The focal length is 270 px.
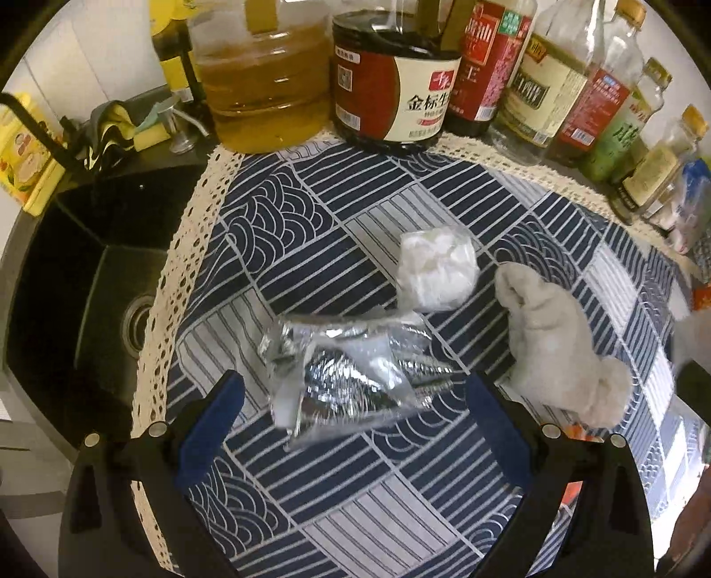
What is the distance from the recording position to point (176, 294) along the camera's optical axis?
0.165 metres

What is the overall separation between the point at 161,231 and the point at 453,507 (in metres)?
0.301

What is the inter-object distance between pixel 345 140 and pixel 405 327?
185mm

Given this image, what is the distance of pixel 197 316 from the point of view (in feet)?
0.525

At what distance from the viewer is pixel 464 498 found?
0.429 feet

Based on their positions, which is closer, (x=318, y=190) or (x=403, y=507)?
(x=403, y=507)

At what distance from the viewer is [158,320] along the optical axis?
15.8cm

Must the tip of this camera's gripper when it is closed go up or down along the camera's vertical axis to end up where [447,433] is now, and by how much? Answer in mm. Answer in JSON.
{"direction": "down", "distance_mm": 48}

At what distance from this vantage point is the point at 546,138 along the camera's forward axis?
17.6cm

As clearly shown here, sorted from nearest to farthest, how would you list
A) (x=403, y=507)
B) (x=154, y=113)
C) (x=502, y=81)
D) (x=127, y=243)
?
(x=403, y=507) < (x=502, y=81) < (x=127, y=243) < (x=154, y=113)

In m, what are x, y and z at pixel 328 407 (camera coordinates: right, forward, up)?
(-0.012, 0.105, -0.045)

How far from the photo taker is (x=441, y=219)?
0.632 ft

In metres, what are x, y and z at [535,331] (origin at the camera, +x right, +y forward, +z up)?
(0.099, 0.128, -0.019)

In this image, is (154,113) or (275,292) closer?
(275,292)

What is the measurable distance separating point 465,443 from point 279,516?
125mm

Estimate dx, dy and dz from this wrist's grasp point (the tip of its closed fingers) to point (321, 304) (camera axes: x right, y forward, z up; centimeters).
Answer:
(-2.2, 3.9, 3.0)

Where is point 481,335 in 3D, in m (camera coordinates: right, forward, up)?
(0.081, 0.166, -0.025)

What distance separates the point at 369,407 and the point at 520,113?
25.9cm

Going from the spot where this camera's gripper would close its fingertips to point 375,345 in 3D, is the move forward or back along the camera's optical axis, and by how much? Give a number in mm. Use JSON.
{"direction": "back", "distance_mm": 22}

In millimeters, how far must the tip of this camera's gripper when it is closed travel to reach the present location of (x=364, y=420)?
28

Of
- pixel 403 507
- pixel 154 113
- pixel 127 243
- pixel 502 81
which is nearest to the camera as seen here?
pixel 403 507

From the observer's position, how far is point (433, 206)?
196 millimetres

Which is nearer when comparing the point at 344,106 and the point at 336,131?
the point at 344,106

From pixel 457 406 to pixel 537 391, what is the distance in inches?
1.98

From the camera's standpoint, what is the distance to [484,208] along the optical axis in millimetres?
198

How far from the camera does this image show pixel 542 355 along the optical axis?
122 millimetres

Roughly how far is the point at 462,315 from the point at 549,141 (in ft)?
0.634
